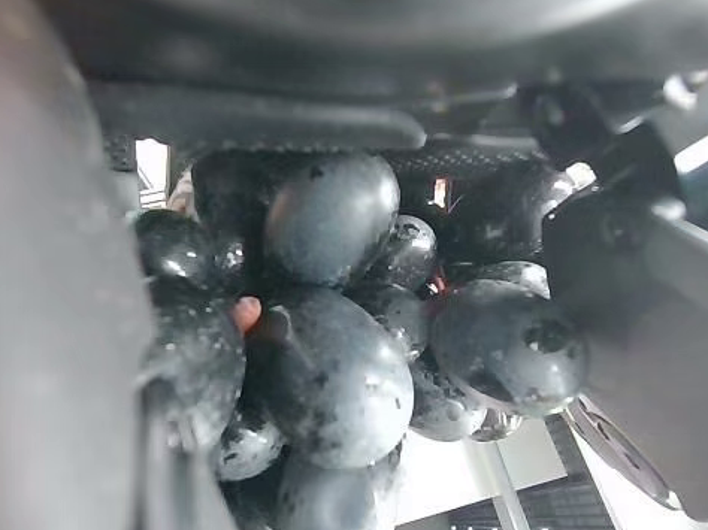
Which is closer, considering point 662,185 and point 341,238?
point 662,185

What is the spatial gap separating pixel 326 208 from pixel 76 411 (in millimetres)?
45

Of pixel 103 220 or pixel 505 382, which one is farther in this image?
pixel 505 382

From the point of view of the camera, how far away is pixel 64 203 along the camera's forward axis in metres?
0.049

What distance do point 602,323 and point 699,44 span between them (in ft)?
0.120

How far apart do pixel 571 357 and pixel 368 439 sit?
36 millimetres

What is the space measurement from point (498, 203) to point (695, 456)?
0.054m

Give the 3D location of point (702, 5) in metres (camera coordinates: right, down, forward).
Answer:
(0.034, -0.025, 0.046)

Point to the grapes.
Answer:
(327, 376)

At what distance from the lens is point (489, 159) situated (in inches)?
3.12

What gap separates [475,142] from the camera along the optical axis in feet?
0.236

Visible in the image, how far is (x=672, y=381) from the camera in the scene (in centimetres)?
6.0

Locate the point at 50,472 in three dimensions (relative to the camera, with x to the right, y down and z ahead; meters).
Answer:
(-0.033, 0.022, 0.047)

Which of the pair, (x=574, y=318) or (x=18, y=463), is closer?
(x=18, y=463)

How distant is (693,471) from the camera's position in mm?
63

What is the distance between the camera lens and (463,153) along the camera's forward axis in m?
0.075

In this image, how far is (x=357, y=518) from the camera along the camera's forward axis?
0.073m

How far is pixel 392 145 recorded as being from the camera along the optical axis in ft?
0.214
